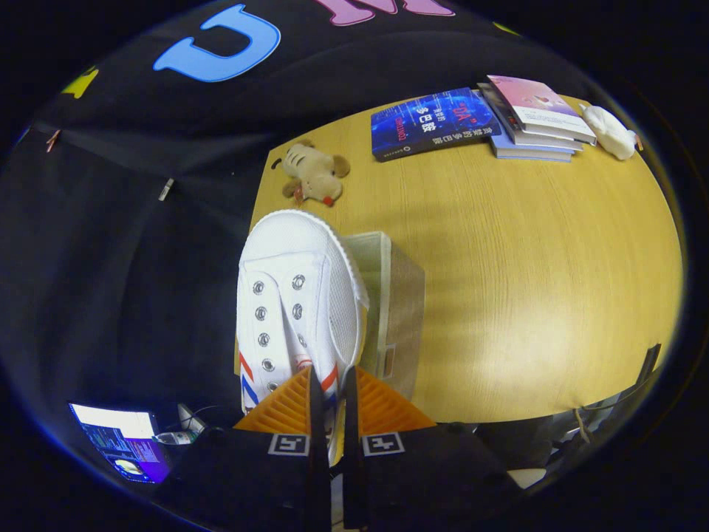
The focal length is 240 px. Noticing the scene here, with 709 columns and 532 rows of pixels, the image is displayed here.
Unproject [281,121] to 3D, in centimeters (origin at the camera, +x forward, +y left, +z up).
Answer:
(64.7, 23.2, 55.9)

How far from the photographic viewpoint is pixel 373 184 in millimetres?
472

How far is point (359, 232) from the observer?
456mm

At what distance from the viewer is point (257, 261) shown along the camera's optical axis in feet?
0.519

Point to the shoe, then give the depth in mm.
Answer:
(293,295), 145 mm

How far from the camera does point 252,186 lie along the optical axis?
95.5 centimetres

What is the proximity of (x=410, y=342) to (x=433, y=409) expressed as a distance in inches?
5.95

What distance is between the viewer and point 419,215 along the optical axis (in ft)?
1.334

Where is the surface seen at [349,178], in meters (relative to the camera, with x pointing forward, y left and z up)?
(0.508, 0.008, 0.224)

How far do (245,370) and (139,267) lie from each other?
0.856 m

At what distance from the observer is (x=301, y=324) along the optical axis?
14.0 centimetres

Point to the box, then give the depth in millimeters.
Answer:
(396, 311), 238 millimeters

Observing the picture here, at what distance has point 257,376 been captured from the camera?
0.457 feet

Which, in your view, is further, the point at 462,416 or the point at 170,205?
the point at 170,205

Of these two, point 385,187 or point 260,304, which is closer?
point 260,304

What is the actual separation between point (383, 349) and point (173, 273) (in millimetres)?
876

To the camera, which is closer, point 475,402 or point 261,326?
point 261,326

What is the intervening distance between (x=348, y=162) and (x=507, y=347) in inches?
20.28

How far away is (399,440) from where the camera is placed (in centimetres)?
6.4
